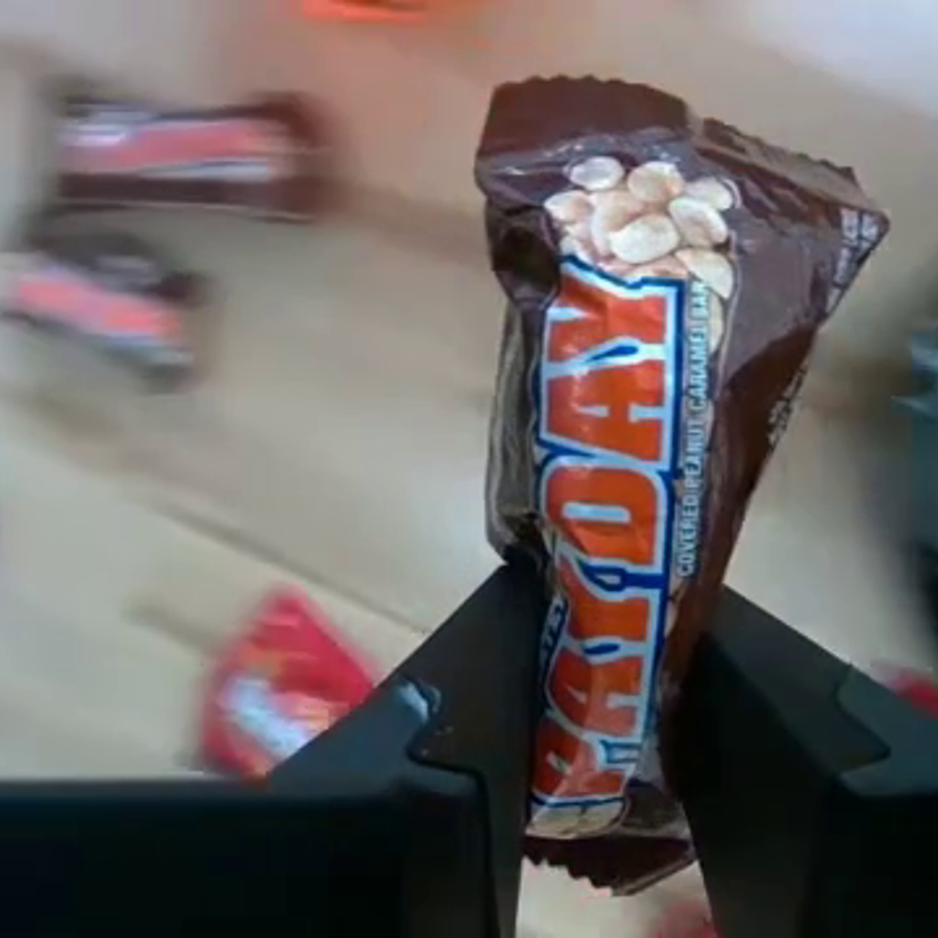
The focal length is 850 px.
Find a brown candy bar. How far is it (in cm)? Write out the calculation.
Position in the image: (209, 157)
Opposite edges: (55, 151), (326, 158)
Size in the image = √((326 - 55)² + (158 - 151)²) = 271 px
Real size ≈ 8.6 cm
Distance = focal length · real size / size in the image = 850 · 8.6 / 271 = 27.0 cm
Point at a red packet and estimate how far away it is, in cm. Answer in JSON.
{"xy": [290, 681], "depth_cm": 29.7}
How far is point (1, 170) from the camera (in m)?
0.29
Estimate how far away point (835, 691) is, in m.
0.07
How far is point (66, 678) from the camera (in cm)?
31.7
